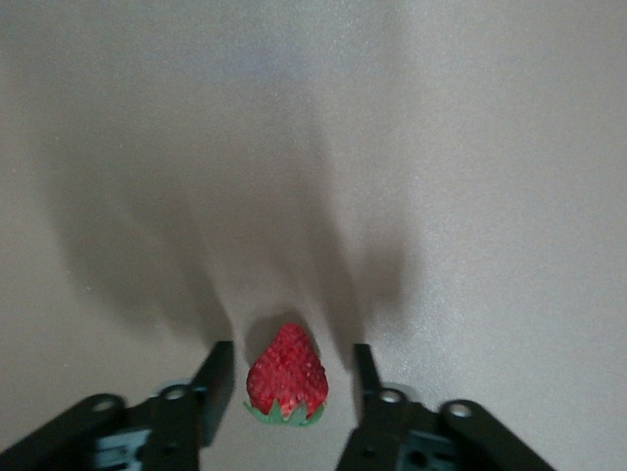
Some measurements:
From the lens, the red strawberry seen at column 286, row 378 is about 13.6 centimetres away.
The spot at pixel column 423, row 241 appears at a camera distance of 14.7 centimetres.
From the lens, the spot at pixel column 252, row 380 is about 13.8 centimetres away.
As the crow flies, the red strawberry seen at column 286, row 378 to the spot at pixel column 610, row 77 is 15.6 centimetres.
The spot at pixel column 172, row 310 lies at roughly 15.7 centimetres from the camera.
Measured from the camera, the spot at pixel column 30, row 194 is 14.9 centimetres away.
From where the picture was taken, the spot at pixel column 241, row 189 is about 14.6 centimetres away.
